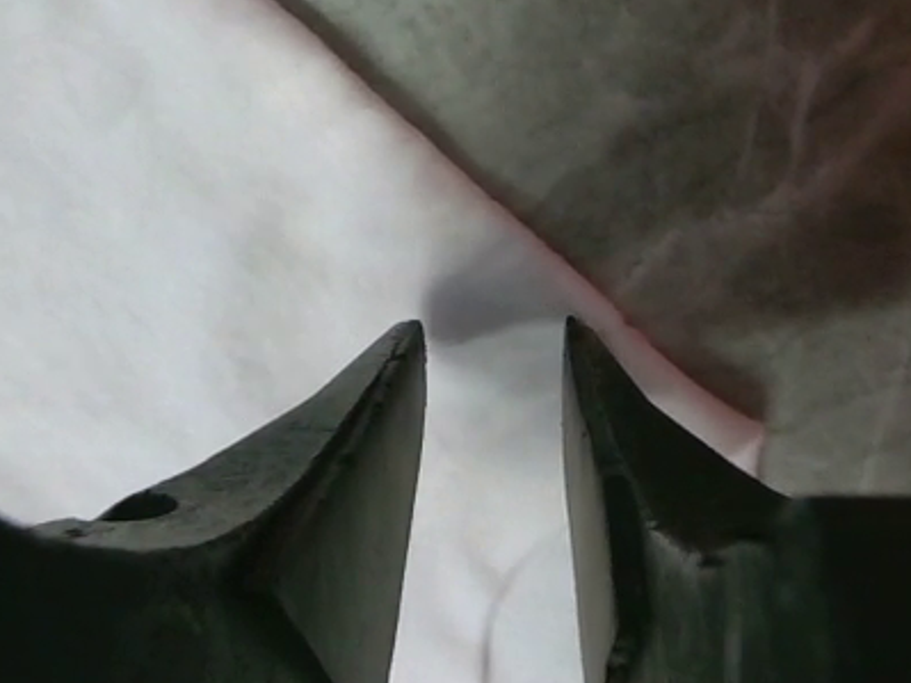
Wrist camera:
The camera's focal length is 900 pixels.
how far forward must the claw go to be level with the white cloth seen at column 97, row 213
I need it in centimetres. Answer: Approx. 1.9 centimetres.
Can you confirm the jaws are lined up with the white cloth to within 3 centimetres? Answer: No
